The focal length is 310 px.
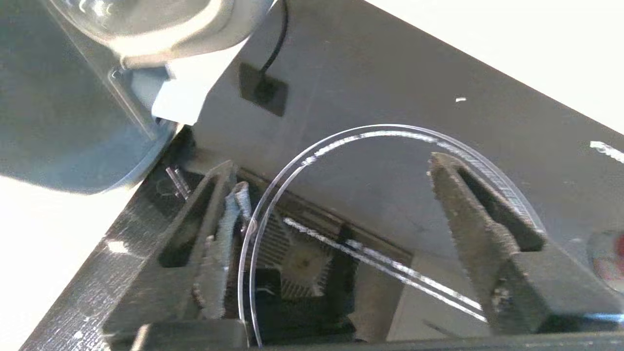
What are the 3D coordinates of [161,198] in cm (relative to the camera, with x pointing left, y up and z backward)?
(7.7, -1.2, -15.8)

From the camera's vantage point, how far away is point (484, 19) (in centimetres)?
23.1

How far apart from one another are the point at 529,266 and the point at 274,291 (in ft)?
0.376

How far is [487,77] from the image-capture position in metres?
0.216

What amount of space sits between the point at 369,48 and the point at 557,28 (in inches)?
6.22

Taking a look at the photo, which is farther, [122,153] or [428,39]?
[428,39]

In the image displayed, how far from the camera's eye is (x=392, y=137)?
0.629 feet

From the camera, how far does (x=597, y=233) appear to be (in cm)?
19.5

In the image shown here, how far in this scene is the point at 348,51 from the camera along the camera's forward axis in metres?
0.203

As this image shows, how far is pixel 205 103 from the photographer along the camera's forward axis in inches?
7.00

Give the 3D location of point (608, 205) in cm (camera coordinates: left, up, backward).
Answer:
(-19.5, -2.0, -20.2)

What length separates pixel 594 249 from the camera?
0.630 feet

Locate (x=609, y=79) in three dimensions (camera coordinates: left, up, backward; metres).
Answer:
(-0.228, 0.073, -0.236)

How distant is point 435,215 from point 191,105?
146 millimetres

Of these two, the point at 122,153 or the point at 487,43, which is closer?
the point at 122,153

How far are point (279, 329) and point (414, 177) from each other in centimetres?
11.3

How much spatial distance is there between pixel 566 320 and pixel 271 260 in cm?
12.2

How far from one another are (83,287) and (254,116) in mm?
130

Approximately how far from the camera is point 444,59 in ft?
0.702

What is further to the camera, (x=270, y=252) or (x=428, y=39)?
(x=428, y=39)

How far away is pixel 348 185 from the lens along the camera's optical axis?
0.179 m
